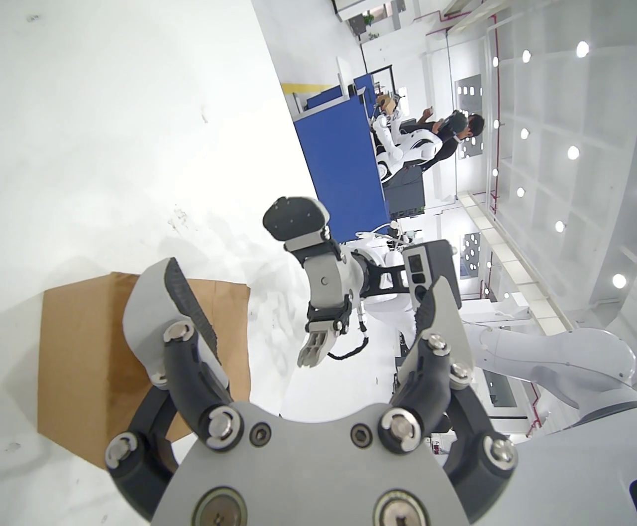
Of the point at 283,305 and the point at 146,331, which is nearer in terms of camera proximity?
the point at 146,331

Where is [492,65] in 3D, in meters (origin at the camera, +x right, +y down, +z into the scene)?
(4.323, -4.836, 5.156)

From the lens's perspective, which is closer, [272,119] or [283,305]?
[283,305]

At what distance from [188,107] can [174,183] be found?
96 millimetres

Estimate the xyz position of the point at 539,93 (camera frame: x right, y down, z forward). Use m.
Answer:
(4.723, -3.622, 4.386)

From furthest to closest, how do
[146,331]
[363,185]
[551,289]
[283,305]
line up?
[551,289] → [363,185] → [283,305] → [146,331]

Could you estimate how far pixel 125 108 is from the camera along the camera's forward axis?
0.610 feet

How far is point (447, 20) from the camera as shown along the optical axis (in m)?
4.991

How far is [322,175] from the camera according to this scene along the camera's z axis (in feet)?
3.415

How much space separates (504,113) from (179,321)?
26.869ft

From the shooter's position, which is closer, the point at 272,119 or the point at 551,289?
the point at 272,119

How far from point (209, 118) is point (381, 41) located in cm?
763.3

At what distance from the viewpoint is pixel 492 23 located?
15.816ft

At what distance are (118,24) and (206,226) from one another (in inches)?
7.46

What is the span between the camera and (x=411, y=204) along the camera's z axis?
5.570m

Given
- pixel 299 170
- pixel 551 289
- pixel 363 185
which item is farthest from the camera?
pixel 551 289

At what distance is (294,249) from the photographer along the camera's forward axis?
240 mm

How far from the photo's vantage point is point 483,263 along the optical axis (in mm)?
6347

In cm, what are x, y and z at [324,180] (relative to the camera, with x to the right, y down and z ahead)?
(6.5, -39.2, 105.1)

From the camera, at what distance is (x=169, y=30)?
0.232 m

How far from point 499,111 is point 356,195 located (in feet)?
23.779

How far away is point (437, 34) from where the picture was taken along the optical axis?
5141 millimetres

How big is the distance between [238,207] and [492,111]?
800.4 cm
